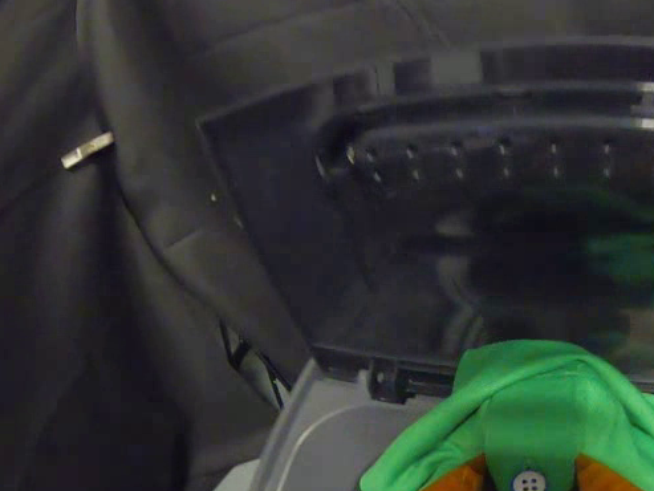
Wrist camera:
Looking at this photo, is the spot at (203, 377) farther from the camera than the spot at (425, 394)? Yes
Say the depth of the spot at (264, 78). Give it in centimeters. No need to be exact. 61
What's the camera's distance to the spot at (186, 455) (centimeters)? No need to be exact. 113
Checking: how far is the spot at (403, 402) from my camera right now (centimeters)? No need to be exact. 27
What's the z-distance of the spot at (271, 362) from the camera (centimeters)? No need to be exact. 110
How much distance separates the camera from the spot at (252, 74) (centimeters)? No need to be exact. 61
How far is the spot at (252, 74) located from the spot at (403, 402) (centimeters)? No need to be exact. 56
